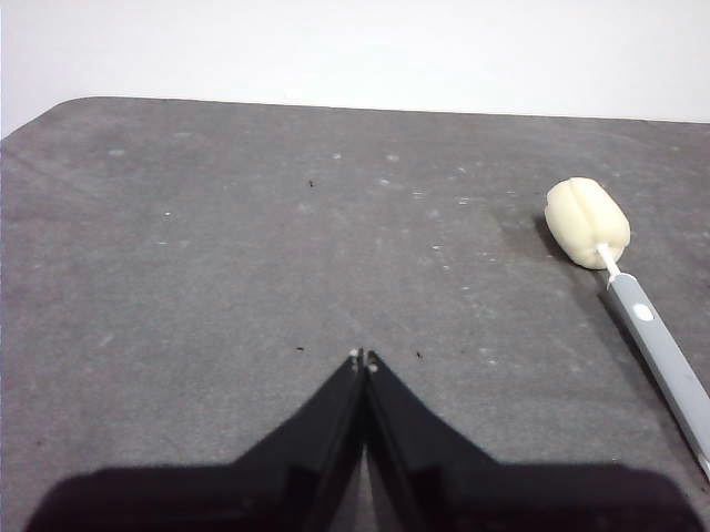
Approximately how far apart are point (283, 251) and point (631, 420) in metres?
0.26

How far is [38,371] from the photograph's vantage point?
27.6 cm

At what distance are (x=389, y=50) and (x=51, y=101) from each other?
0.47m

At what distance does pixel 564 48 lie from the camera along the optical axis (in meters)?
0.70

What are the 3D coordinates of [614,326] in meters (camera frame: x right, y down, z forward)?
(0.170, 0.040, 0.343)

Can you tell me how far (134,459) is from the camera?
23.6cm

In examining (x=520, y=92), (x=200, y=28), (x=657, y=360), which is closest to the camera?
(x=657, y=360)

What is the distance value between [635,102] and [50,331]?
78.6 cm

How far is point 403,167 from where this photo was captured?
55.3cm

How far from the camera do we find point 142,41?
0.66m

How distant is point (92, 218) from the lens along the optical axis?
41.6 centimetres

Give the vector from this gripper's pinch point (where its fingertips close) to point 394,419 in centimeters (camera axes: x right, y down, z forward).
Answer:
(0.5, -0.1, -3.0)

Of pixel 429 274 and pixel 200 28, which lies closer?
pixel 429 274

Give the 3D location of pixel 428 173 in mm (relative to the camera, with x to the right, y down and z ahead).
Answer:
(71, -101, 546)

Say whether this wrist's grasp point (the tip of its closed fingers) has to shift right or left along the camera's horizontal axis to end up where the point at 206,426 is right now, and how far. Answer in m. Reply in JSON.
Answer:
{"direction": "left", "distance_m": 0.079}

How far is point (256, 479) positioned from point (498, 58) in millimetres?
741

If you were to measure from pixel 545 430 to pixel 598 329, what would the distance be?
0.11m

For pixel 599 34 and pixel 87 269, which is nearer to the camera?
pixel 87 269

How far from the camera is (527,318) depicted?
344 millimetres

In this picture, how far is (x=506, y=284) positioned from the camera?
378 mm

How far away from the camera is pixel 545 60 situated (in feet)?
2.31

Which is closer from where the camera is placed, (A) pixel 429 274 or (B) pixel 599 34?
(A) pixel 429 274

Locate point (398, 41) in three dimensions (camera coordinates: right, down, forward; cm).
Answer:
(4.7, -30.3, 67.9)

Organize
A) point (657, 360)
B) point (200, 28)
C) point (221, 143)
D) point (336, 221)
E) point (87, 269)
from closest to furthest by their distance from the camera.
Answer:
point (657, 360) < point (87, 269) < point (336, 221) < point (221, 143) < point (200, 28)

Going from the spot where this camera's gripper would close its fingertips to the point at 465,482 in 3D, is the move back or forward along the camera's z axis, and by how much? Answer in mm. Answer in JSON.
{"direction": "back", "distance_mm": 68}

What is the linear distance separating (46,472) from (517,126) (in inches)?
25.91

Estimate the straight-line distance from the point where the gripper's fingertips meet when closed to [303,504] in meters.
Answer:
0.06
